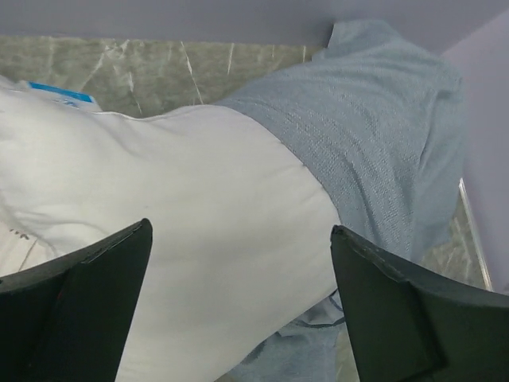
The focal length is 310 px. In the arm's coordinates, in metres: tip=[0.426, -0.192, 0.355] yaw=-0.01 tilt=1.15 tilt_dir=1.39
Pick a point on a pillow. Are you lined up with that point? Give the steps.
Pillow: at (242, 219)
Where the gripper would land if lowered straight down: (167, 255)
Gap right in the picture ~ 0.036 m
Gap up in the picture ~ 0.022 m
Picture right, in the arm's axes = (cos(yaw), sin(yaw)) = (cos(-0.01), sin(-0.01)) = (1.000, -0.010)
Picture up, in the arm's axes = (-sin(yaw), cos(yaw)) = (0.010, 1.000)
Move = gap right * picture right + gap up * picture up = 0.036 * (1.000, -0.010) + 0.022 * (0.010, 1.000) = (0.036, 0.022) m
Target = tip + move = (0.426, -0.192) + (0.036, 0.022) = (0.462, -0.170) m
Distance to move = sqrt(0.036**2 + 0.022**2) = 0.042 m
Lined up (within 0.02 m)? 0.042 >= 0.02, so no
